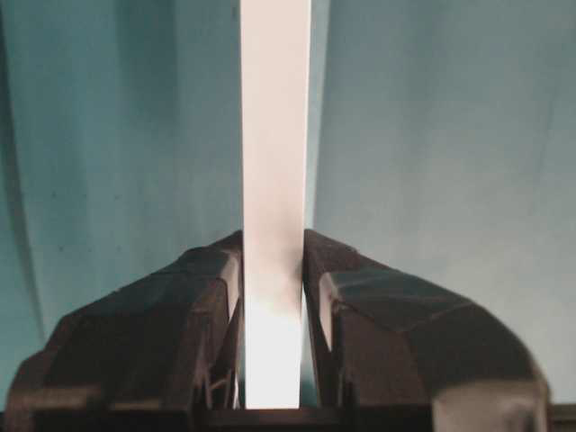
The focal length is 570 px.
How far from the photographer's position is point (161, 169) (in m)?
0.365

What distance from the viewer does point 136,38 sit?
337mm

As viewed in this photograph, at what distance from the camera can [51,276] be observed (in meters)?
0.392

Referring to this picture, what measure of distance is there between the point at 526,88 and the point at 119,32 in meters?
0.241

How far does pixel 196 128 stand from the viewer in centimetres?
35.9

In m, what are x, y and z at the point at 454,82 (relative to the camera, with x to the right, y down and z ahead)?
(0.104, -0.077, 0.336)

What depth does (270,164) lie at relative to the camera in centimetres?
13.5

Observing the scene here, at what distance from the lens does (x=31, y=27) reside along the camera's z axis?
1.077 ft

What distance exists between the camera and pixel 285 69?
128 mm

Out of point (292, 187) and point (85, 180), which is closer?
point (292, 187)

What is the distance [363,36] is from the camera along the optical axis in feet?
1.087

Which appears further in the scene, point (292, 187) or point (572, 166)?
point (572, 166)

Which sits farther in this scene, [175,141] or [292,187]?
[175,141]

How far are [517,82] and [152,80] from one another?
0.709ft

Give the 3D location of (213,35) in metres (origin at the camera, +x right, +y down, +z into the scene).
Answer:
(-0.038, -0.106, 0.342)

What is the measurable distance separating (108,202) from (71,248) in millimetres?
43

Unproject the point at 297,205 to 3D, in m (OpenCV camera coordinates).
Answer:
(0.005, -0.002, 0.139)

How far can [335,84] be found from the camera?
13.37 inches

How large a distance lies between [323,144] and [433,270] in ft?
0.363

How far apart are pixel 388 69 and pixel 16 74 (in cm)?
22.0

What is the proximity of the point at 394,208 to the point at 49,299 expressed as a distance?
0.245 metres
